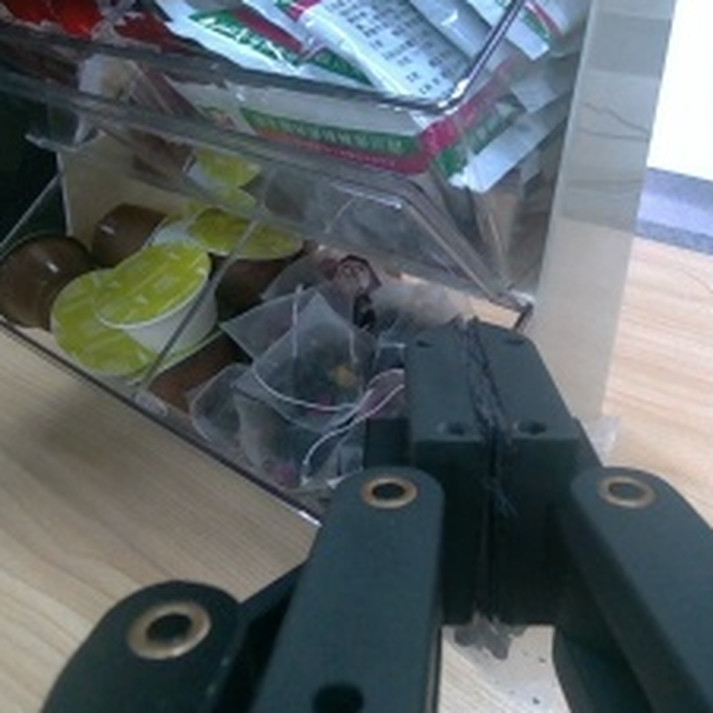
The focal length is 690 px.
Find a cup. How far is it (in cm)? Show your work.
Position in the image: (45, 260)
Edges: (7, 319), (65, 237)
Span in the image = sqrt((65 - 7)^2 + (319 - 237)^2) = 100 px
True span ≈ 4.9 cm
Distance from the camera = focal length * true span / span in the image = 690 * 4.9 / 100 = 33.8 cm
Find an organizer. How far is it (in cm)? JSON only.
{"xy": [405, 175], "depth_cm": 18.3}
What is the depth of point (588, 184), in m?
0.220
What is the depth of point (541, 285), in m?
0.214
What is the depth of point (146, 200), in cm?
36.0
